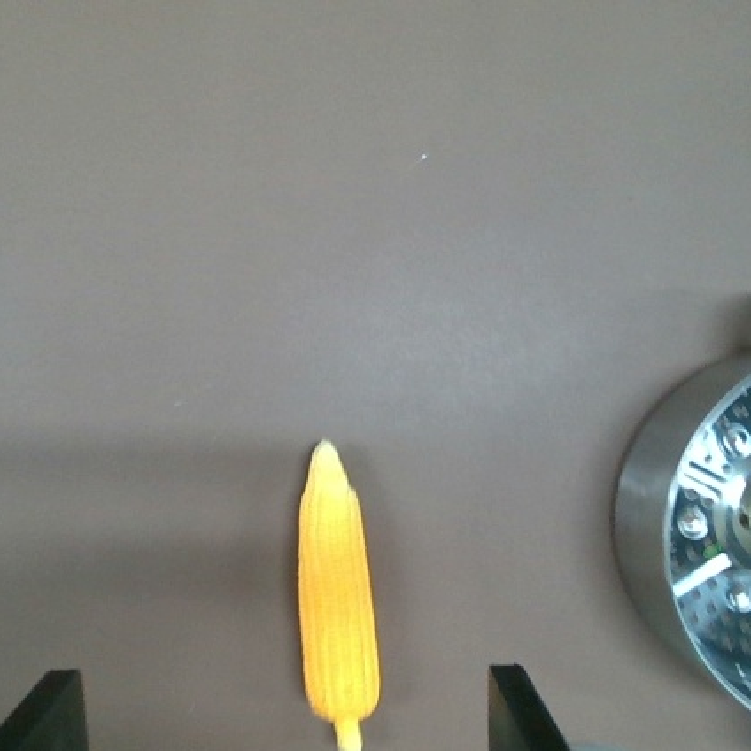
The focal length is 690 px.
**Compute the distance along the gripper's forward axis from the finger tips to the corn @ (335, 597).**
Approximately 26.3 centimeters.

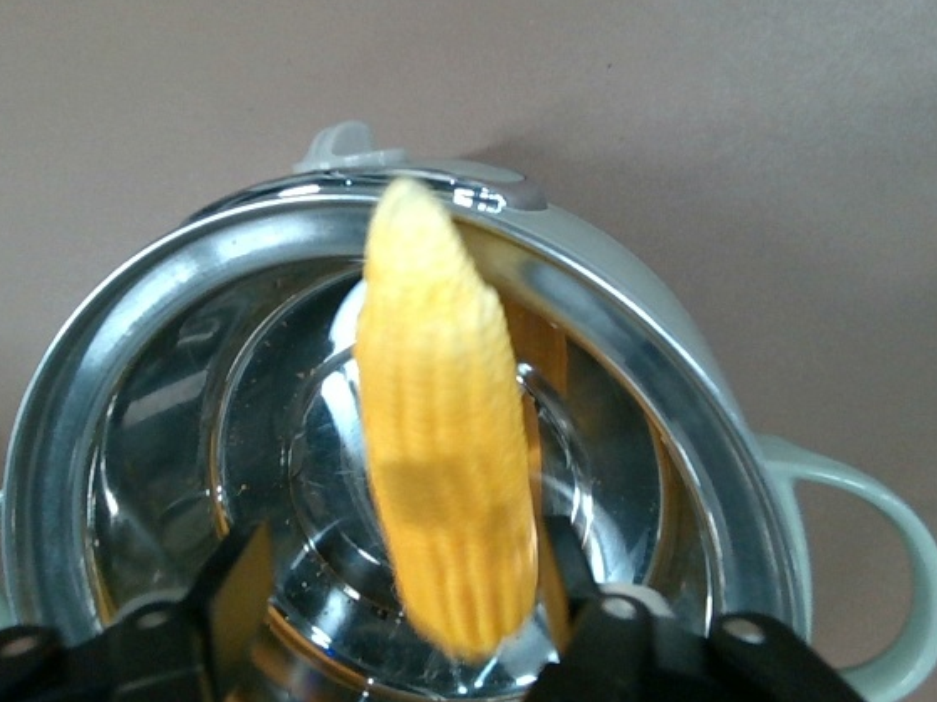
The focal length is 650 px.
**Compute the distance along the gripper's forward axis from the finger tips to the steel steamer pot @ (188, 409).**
Approximately 5.8 centimeters.

